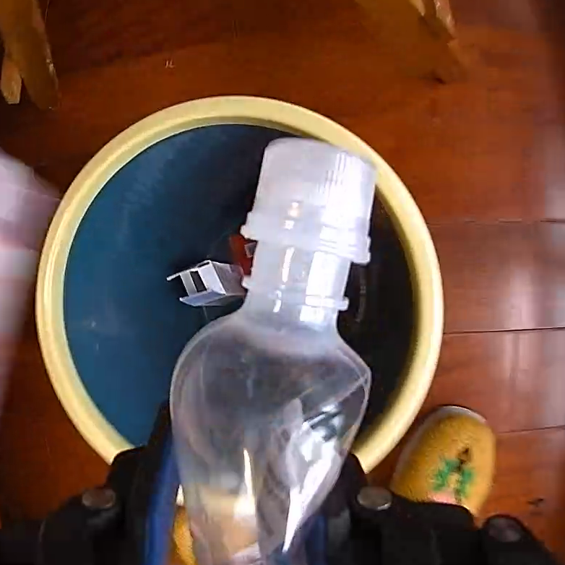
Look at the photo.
[request] Pretend the robot grabs the white cap located at <314, 190> and brings it to the small white scrap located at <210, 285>. Does the gripper carry it left or right in the frame?
[reply] left
[request] With an aperture of 40 mm, is the gripper too narrow for the white cap located at <314, 190>? Answer yes or no.
[reply] no
[request] Going by the picture alone, is the white cap located at <314, 190> up or down from the small white scrap? One word.
[reply] up
[request] To end up at the small white scrap, does the white cap located at <314, 190> have to move farther from the camera or closer to it?
[reply] farther
